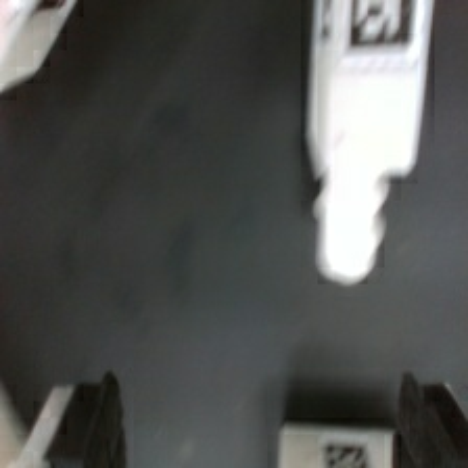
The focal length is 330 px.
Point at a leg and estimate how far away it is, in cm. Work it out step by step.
Location: (358, 126)
Endpoints: (306, 136), (418, 144)
Size in pixels = √((418 - 306)² + (144 - 136)²) = 112 px
Actual size ≈ 4.5 cm
Depth = focal length × actual size / size in pixels = 330 × 4.5 / 112 = 13.3 cm
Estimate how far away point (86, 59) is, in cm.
13.9
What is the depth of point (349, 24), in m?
0.124
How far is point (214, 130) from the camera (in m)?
0.142
